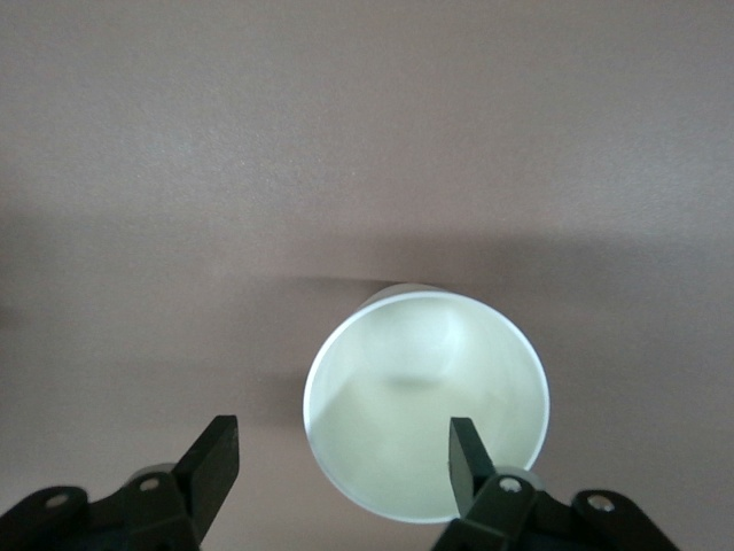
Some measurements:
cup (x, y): <424, 401>
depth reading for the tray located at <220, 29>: can't see any tray
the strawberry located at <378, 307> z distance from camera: not in frame
